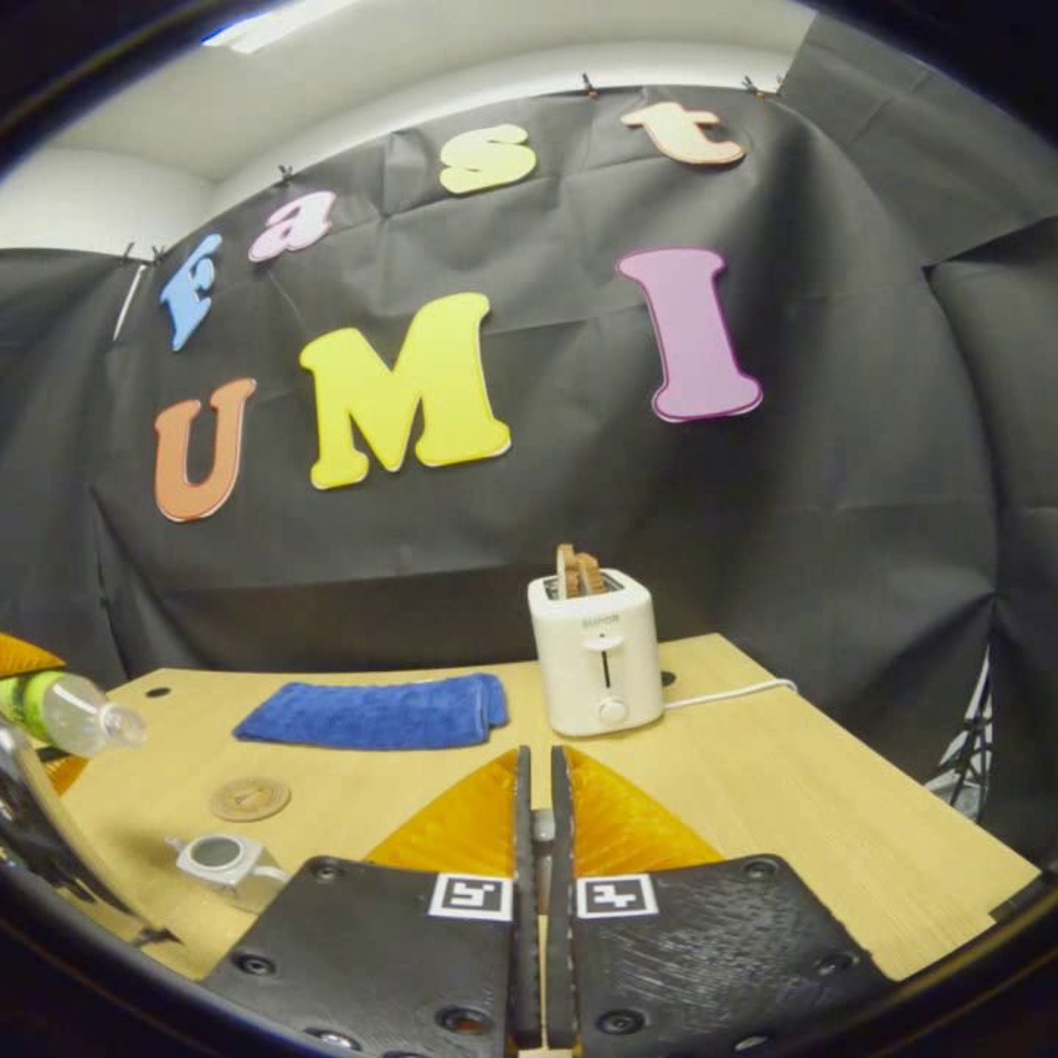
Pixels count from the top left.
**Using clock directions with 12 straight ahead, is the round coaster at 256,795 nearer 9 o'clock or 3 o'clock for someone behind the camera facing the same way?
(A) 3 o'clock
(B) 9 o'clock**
(B) 9 o'clock

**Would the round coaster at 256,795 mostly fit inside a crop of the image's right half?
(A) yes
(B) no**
(B) no

